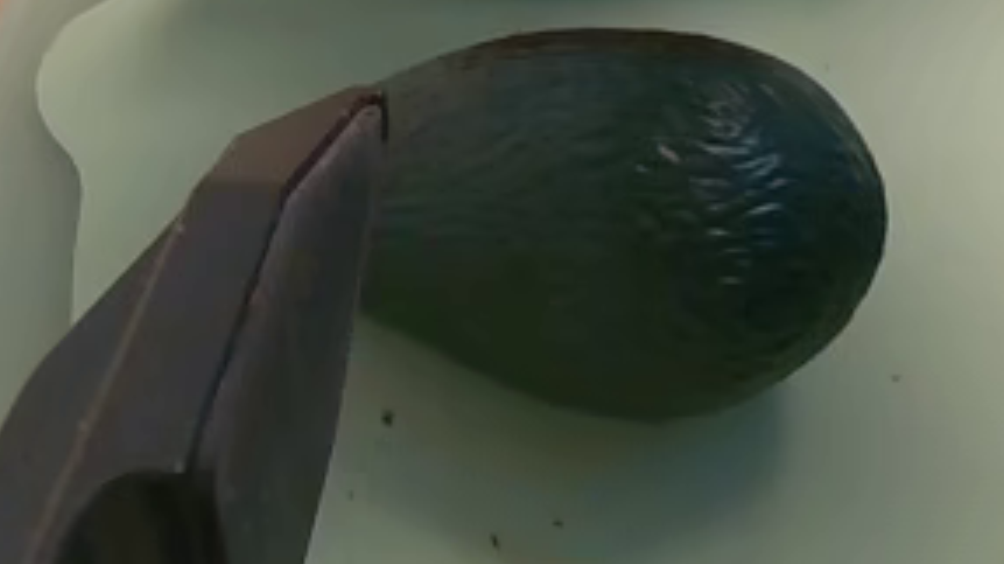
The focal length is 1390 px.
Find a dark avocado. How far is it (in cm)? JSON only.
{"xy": [634, 222], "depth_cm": 18.3}
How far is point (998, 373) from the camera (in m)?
0.241
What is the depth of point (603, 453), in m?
0.227
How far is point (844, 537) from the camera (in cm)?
22.4
